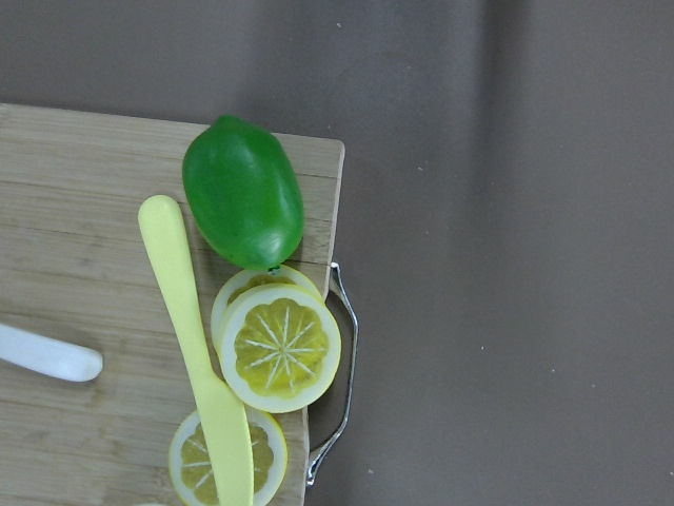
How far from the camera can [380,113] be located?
0.27 meters

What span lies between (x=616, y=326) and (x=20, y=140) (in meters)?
0.33

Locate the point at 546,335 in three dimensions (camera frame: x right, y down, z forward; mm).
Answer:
(111, 45, 260)

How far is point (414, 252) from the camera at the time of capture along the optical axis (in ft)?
0.86

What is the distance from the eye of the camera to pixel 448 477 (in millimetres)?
257

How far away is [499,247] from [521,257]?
0.043 ft

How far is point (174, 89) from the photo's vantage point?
268 millimetres

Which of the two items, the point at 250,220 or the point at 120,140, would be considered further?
the point at 120,140

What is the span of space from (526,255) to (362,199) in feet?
0.30

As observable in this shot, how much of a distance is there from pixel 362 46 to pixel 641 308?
0.21 metres

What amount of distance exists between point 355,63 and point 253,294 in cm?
13.8

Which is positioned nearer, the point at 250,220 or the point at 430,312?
the point at 250,220

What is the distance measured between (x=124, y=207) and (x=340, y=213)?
0.11 meters

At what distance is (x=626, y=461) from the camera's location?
0.841 feet

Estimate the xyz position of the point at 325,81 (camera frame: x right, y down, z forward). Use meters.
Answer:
(-0.007, -0.093, 0.267)

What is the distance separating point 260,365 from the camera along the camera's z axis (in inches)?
9.03

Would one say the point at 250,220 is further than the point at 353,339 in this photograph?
No

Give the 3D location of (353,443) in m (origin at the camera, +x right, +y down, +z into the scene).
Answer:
(0.008, 0.102, 0.258)

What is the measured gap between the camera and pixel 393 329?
261mm

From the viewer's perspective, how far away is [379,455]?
258 millimetres

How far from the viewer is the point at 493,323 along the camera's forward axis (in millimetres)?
260
